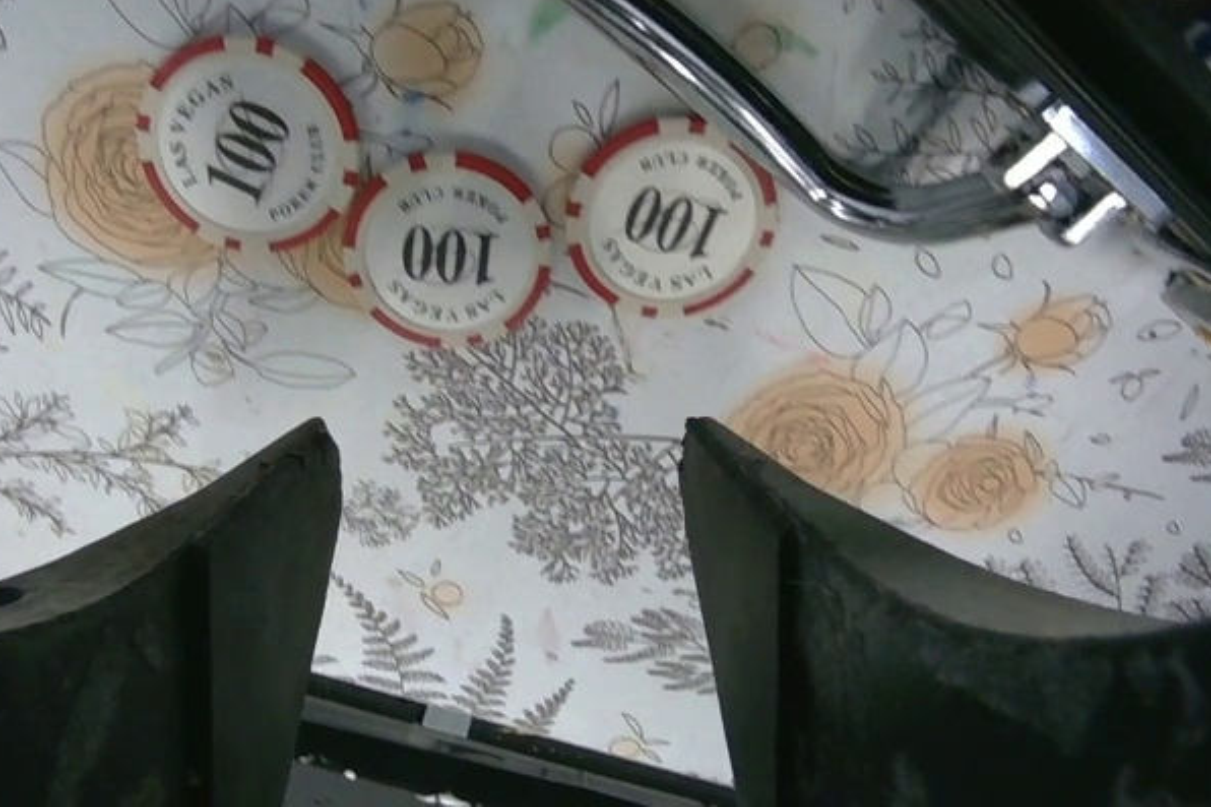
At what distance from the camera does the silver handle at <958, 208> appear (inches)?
5.7 in
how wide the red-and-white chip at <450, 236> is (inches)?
1.5 in
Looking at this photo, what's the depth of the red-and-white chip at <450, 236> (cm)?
16.8 cm
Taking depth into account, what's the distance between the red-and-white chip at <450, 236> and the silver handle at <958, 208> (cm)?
8.9 cm
